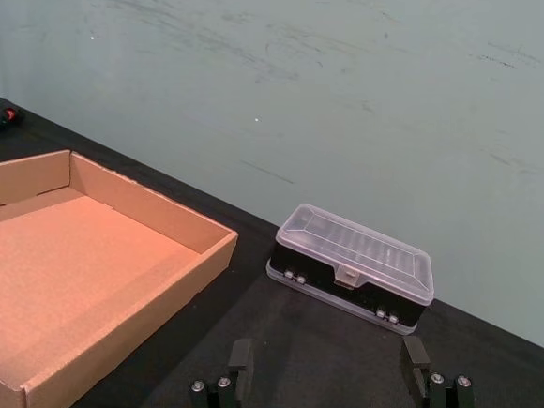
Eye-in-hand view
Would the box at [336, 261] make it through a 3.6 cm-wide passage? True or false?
False
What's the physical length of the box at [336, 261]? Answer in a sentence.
The length of the box at [336, 261] is about 15.4 cm.
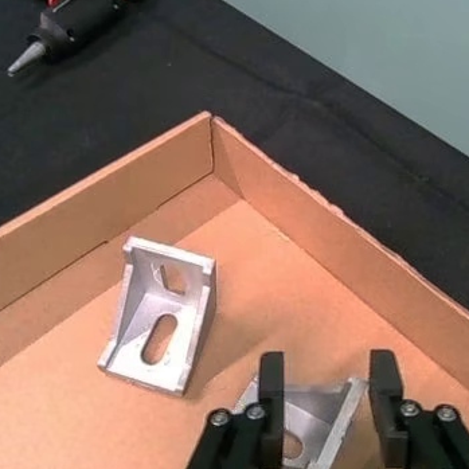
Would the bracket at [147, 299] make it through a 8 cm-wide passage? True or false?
True
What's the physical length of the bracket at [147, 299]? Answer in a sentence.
The length of the bracket at [147, 299] is about 5.6 cm.
